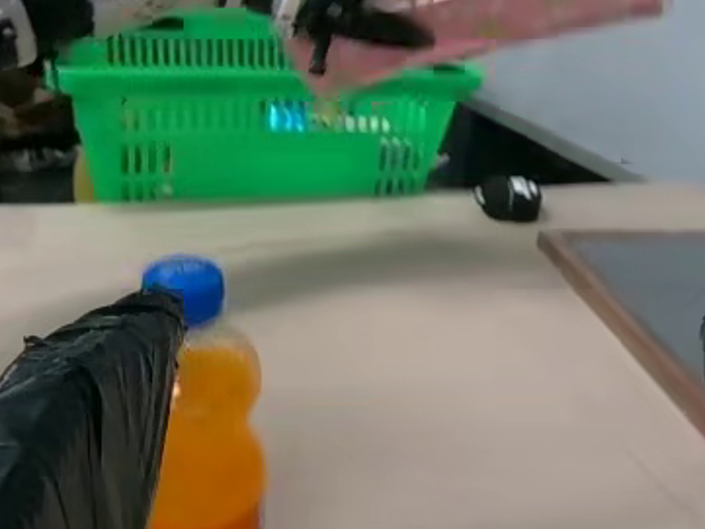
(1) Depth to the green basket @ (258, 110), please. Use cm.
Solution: 65.1 cm
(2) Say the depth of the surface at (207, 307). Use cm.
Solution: 25.1 cm
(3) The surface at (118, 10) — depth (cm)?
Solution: 45.2 cm
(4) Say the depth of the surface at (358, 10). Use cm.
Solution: 45.2 cm
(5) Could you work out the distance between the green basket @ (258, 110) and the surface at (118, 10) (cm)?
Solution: 20.8 cm
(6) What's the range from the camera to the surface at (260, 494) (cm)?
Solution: 27.7 cm
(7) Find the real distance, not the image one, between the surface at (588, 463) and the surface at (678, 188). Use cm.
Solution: 46.1 cm
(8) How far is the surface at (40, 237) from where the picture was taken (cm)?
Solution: 59.7 cm
